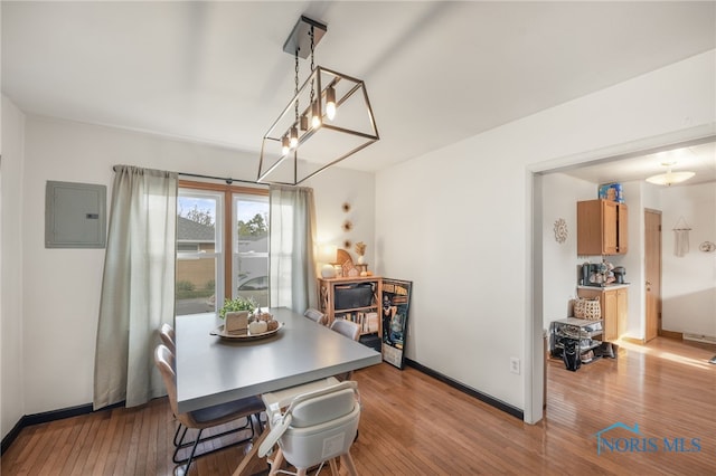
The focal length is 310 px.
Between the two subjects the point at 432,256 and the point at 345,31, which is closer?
the point at 345,31

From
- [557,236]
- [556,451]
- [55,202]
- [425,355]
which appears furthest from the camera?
[557,236]

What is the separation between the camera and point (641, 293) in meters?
4.78

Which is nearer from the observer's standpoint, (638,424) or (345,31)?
(345,31)

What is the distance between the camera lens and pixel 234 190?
11.2 feet

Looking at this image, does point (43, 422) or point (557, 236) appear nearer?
point (43, 422)

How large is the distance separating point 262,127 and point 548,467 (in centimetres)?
338

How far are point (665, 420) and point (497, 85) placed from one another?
121 inches

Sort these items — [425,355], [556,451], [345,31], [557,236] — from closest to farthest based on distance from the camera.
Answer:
[345,31], [556,451], [425,355], [557,236]

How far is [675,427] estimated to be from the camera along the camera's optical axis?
2.48m

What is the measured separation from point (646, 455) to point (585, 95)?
255 cm

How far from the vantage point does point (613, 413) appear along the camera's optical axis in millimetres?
2699

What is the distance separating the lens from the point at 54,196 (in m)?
2.60

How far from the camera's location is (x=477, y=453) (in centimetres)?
218

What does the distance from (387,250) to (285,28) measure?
121 inches

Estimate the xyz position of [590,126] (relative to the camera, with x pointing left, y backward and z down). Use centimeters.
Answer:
(-163, -216, -78)

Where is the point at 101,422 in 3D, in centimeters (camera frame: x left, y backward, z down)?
(214, -257, 154)

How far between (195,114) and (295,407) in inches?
93.4

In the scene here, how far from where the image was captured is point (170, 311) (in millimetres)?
2967

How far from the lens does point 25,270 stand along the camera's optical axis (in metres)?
2.50

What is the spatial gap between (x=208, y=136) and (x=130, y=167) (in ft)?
2.43

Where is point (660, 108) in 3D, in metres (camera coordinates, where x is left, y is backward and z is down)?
(-1.82, -1.85, -0.78)

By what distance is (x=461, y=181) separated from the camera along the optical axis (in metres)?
3.18
